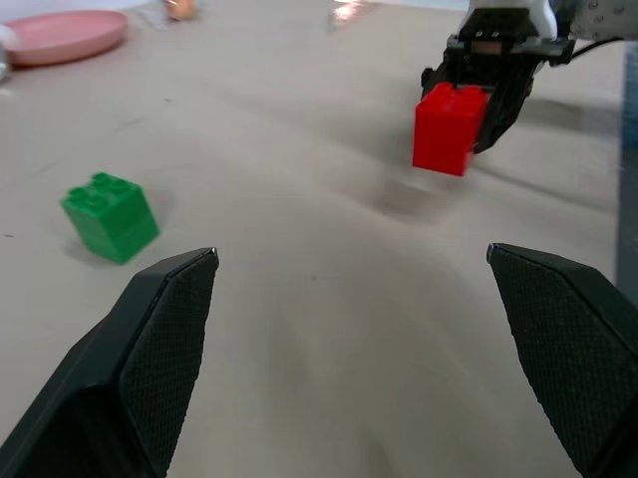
From the lens, the spot at (374, 235) is about 9.3 inches away.
From the lens, the spot at (509, 185) is about 10.6 inches away.
From the lens, the spot at (71, 357) is about 2.4 inches away.
From the lens, the spot at (303, 349) is about 7.1 inches away.
From the lens, the spot at (593, 418) is about 2.5 inches away.
